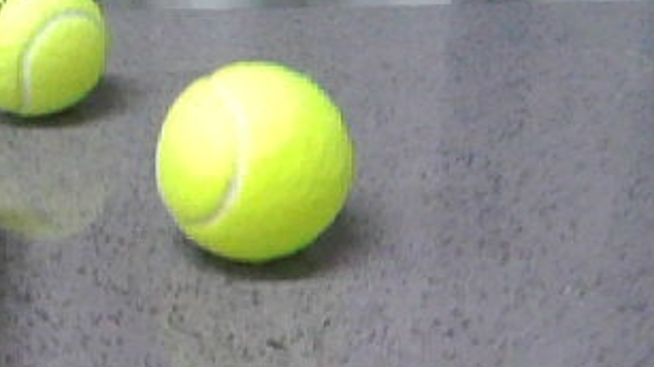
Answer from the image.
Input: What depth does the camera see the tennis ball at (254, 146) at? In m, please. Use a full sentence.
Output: The camera is separated from the tennis ball at (254, 146) by 0.331 metres.
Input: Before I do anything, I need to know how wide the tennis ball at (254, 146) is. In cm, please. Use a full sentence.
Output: The tennis ball at (254, 146) measures 6.6 centimetres across.
